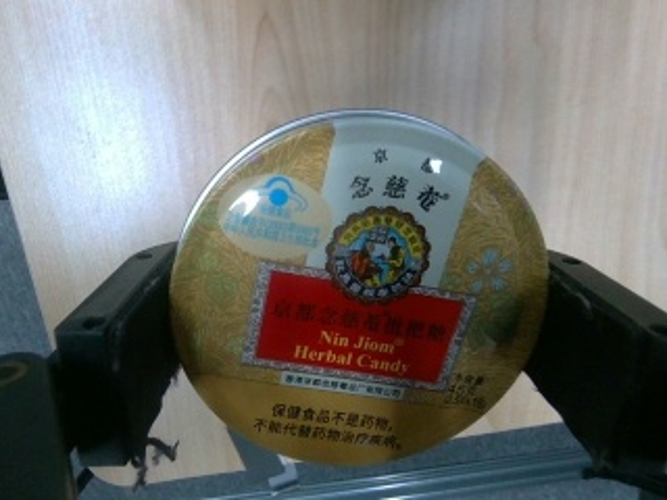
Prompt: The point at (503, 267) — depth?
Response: 7.4 cm

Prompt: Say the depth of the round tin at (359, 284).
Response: 7.3 cm

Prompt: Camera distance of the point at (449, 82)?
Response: 22.2 cm

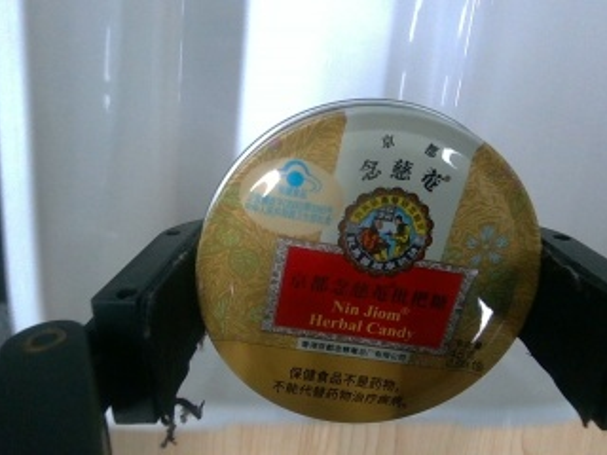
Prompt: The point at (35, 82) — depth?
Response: 20.6 cm

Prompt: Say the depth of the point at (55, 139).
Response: 21.5 cm

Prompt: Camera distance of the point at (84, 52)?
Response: 20.5 cm

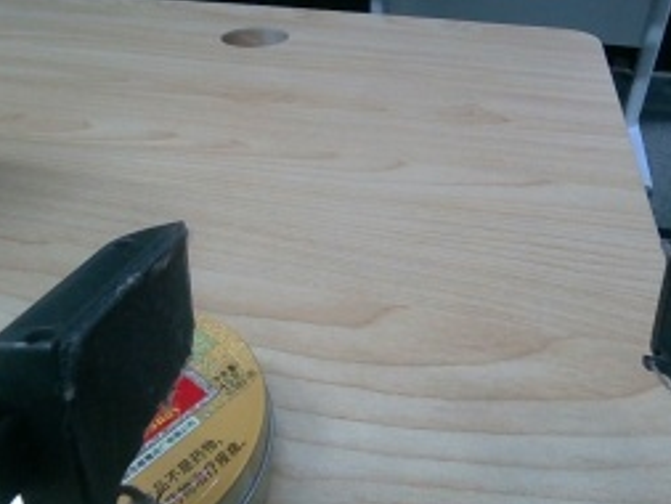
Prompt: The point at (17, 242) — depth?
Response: 22.4 cm

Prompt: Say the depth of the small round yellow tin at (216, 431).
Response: 12.8 cm

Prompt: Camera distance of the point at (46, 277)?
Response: 20.7 cm

